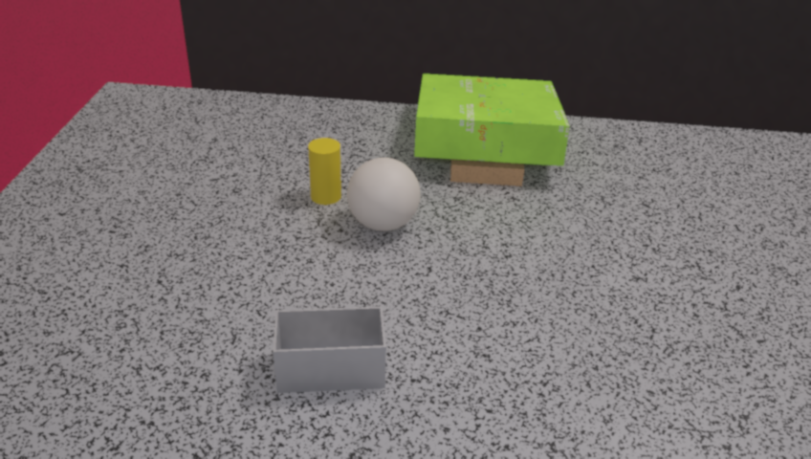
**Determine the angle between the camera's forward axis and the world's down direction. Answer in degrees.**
Around 54 degrees

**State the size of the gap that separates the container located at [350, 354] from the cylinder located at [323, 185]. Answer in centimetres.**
Around 19.6 centimeters

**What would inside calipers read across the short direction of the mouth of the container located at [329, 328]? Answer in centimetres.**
Around 3.9 centimeters

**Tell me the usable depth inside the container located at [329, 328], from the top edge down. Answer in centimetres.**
Around 4.0 centimeters

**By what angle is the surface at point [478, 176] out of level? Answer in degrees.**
Around 90 degrees

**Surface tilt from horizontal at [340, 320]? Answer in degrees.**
Around 90 degrees

